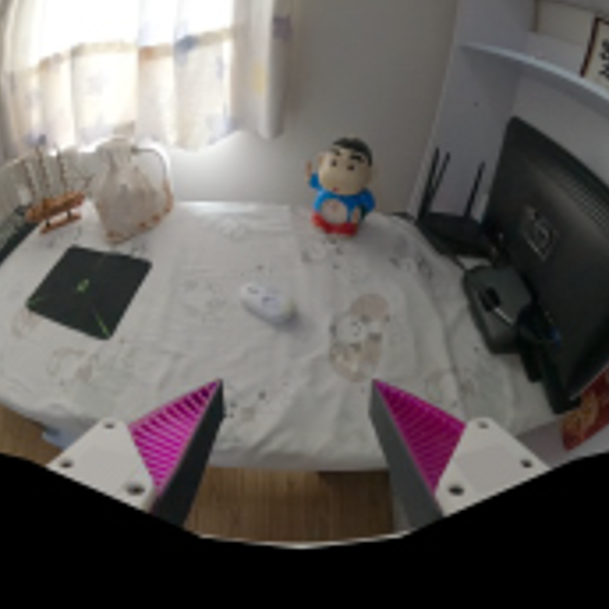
viewer distance to the white cloth at pixel (207, 352)	47.7 cm
farther-by pixel (100, 107) vs the small pale mouse at pixel (267, 299)	10.5 cm
pixel (352, 454) camera range	40.4 cm
pixel (281, 490) vs pixel (362, 132) nearer camera	Pixel (362, 132)
d_depth(pixel (430, 253), pixel (302, 285))	12.2 cm
point-to-point distance the white cloth at pixel (207, 352)–the small pale mouse at pixel (267, 299)	14.3 cm
distance camera to pixel (522, 203)	47.6 cm
true distance pixel (352, 454) to pixel (100, 107)	109.8 cm
